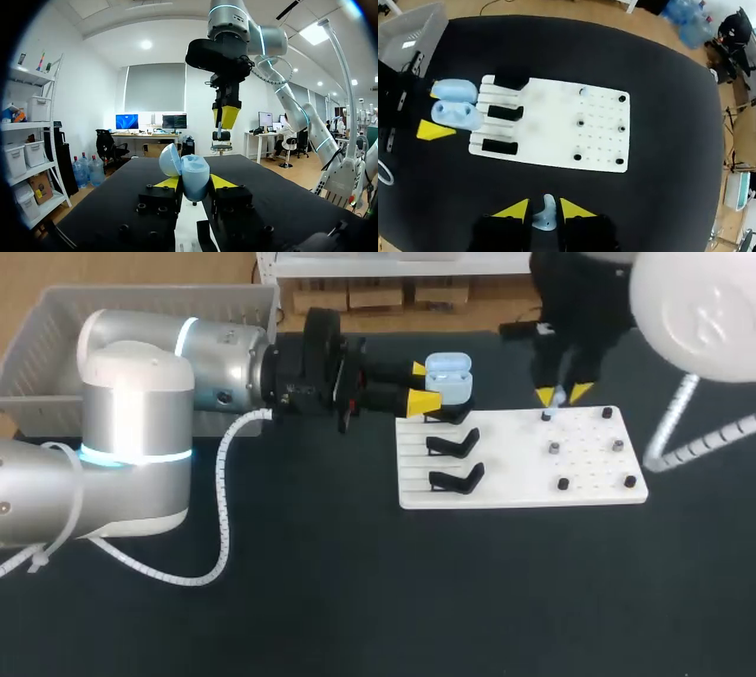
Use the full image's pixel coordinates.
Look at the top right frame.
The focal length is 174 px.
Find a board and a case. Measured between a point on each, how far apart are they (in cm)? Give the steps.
Board: at (601, 123), depth ≈ 30.8 cm
Case: at (458, 107), depth ≈ 14.0 cm
Offset across the image ≈ 17.7 cm
Depth offset = 30.8 − 14.0 = 16.8 cm
Total distance = √(offset across the image² + depth offset²) = √(17.7² + 16.8²) = 24.4 cm
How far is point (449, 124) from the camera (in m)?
0.142
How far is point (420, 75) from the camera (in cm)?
30.8
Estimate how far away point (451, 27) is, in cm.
34.3
